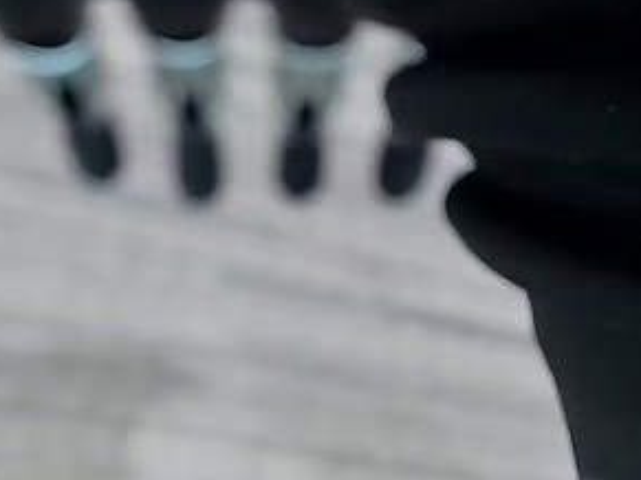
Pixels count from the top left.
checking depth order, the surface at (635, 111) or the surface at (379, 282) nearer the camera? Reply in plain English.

The surface at (635, 111), by the look of it.

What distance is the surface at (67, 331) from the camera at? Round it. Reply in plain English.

About 30 cm.

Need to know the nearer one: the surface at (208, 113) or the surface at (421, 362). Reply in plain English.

That's the surface at (208, 113).

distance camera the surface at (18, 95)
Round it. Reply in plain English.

The camera is 37 cm from the surface at (18, 95).

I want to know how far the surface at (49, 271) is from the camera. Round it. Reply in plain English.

It's about 31 cm away.

